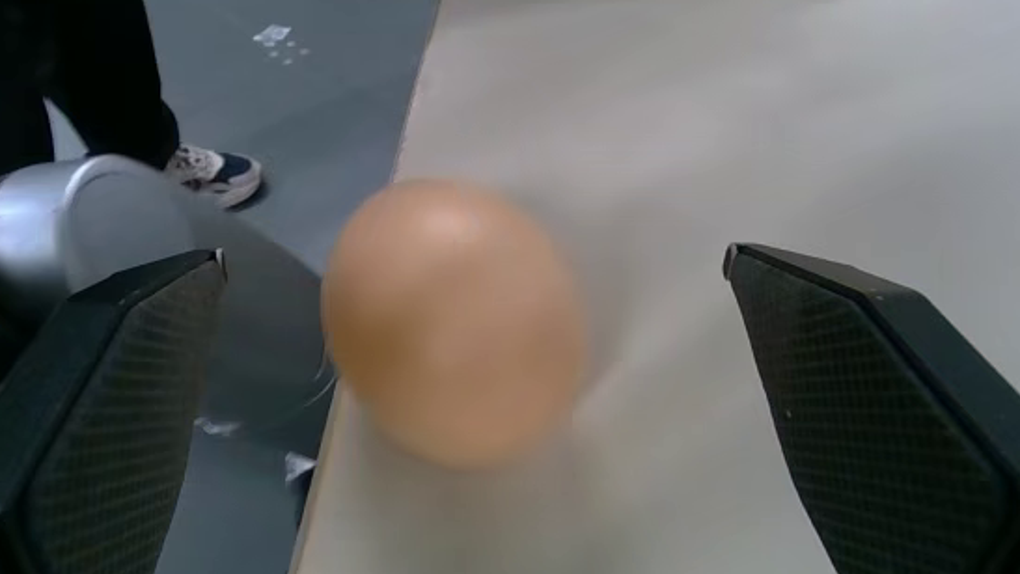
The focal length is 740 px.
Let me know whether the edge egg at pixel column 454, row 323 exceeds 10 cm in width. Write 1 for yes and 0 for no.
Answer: 0
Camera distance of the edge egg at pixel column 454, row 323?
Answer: Close to 11.9 cm.
